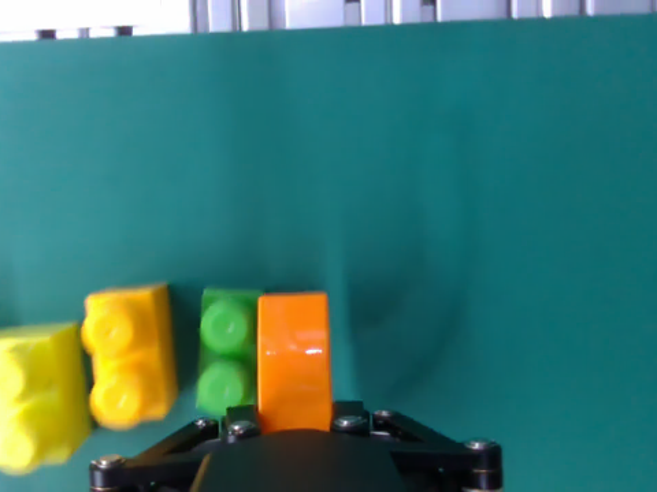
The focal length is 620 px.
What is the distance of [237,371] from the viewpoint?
0.988ft

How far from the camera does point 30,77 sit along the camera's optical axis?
0.318 m

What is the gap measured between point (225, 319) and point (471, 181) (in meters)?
0.150

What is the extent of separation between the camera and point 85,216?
325 millimetres

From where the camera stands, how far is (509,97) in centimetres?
33.4

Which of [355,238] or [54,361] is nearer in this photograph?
[54,361]

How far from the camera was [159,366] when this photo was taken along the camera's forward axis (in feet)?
0.977

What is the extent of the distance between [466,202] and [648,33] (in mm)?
130

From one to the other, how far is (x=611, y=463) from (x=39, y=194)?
347mm

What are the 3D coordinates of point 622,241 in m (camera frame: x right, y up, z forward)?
(0.159, 0.003, 0.343)

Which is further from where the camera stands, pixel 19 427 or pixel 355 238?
pixel 355 238

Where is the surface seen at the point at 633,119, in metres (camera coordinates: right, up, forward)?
(0.162, 0.067, 0.338)

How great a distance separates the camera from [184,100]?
1.063 ft

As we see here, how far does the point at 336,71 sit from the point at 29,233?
0.184m

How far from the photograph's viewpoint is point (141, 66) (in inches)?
12.66

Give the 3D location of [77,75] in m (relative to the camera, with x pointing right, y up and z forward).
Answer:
(-0.131, 0.089, 0.320)

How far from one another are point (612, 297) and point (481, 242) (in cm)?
7.9

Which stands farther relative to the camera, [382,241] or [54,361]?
[382,241]

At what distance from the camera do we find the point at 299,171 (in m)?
0.330

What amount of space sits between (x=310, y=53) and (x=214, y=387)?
0.178 m

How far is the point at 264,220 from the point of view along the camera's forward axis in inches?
13.02
